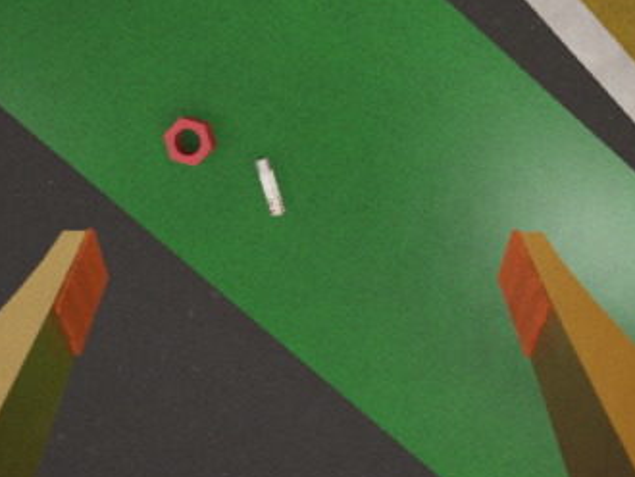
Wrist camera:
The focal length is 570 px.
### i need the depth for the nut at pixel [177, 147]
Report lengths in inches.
16.4 in

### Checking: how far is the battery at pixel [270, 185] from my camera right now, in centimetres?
42.2 cm

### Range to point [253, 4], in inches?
15.4 in

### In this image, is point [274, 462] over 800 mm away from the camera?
no

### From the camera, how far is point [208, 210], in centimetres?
44.3 cm

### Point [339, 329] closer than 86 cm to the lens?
yes

